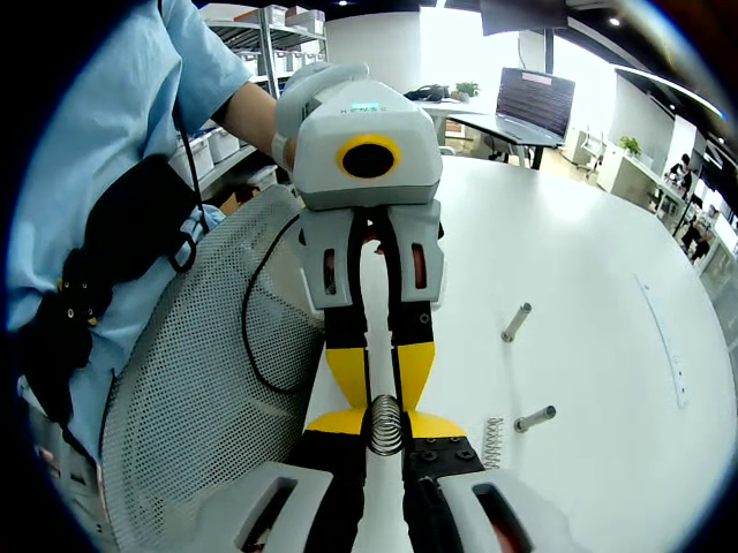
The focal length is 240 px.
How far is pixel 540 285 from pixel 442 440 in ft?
1.03

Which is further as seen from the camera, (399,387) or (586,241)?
(586,241)

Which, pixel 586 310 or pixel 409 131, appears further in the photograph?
pixel 586 310

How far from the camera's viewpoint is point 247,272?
0.23 metres

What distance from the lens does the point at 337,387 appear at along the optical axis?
235 millimetres

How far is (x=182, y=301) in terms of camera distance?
171 millimetres

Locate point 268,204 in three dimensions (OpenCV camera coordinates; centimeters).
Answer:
(-13.2, -10.6, 25.3)

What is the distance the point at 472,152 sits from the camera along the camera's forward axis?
111.27 inches

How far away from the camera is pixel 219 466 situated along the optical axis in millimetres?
148

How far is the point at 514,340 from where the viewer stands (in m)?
0.25

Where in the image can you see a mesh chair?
(197, 381)

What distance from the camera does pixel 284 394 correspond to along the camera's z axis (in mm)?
239

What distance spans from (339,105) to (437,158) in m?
0.05

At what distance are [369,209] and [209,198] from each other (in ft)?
5.57

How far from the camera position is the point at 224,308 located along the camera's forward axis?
0.21 meters

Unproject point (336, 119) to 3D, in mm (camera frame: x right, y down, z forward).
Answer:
(-18, -71, 79)

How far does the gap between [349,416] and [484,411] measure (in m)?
0.17

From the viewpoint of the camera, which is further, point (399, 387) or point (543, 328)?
point (543, 328)
